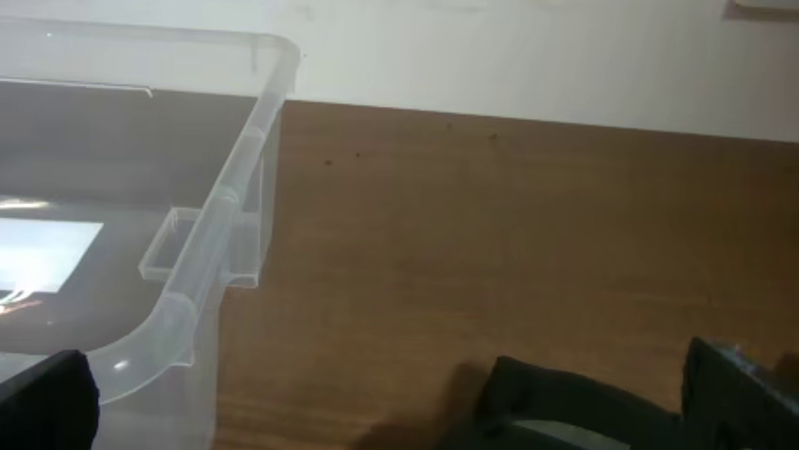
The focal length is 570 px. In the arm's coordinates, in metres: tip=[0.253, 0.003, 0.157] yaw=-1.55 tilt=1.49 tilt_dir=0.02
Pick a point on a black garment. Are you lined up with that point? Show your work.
Black garment: pixel (564, 429)
Where the gripper would land, going straight down: below the picture
Offset right in the picture ≈ 0.094 m
Offset up in the picture ≈ 0.094 m
Picture right, in the arm's axes = (cos(yaw), sin(yaw)) = (cos(-1.55), sin(-1.55)) = (0.021, -1.000)
Picture up, in the arm's axes = (-sin(yaw), cos(yaw)) = (1.000, 0.021)
Move = offset right * picture right + offset up * picture up = 0.094 * (0.021, -1.000) + 0.094 * (1.000, 0.021) = (0.096, -0.092) m
Target = tip + move = (0.253, 0.003) + (0.096, -0.092) = (0.349, -0.089) m
Distance to move = sqrt(0.096^2 + (-0.092)^2) = 0.133 m
Lined up (within 0.02 m)? 0.133 >= 0.02, so no
